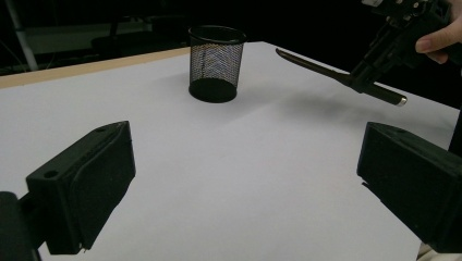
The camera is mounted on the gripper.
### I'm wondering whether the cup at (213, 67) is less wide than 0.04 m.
No

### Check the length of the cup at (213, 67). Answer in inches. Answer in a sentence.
The span of the cup at (213, 67) along its longest direction is 4.9 in.

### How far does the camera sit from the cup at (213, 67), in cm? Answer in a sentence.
From the lens, the cup at (213, 67) is about 34.9 cm away.

